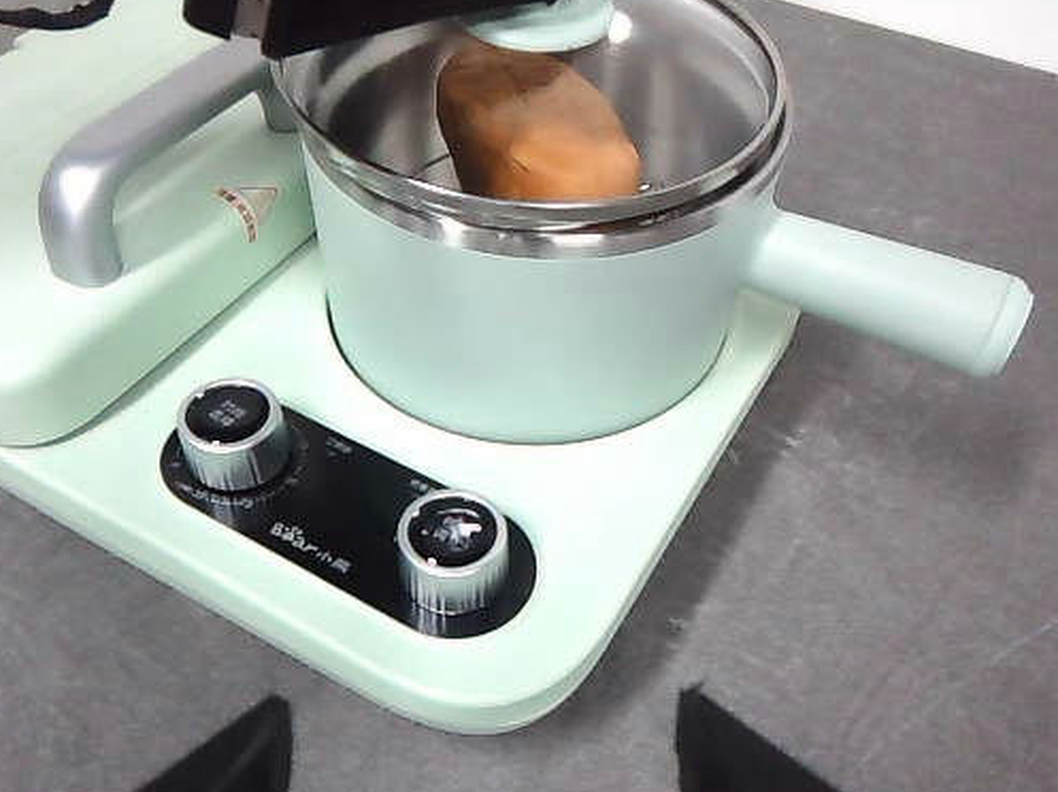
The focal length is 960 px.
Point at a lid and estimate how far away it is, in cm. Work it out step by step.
Position in the image: (682, 62)
Edge pixels: (322, 164), (781, 72)
Span in pixels = sqrt((781 - 322)**2 + (164 - 72)**2) = 468 px
Physical span ~ 15.1 cm
Depth = focal length * physical span / span in pixels = 960 * 15.1 / 468 = 31.0 cm
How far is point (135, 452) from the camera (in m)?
0.323
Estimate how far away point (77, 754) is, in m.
0.316
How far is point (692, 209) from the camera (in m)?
0.270
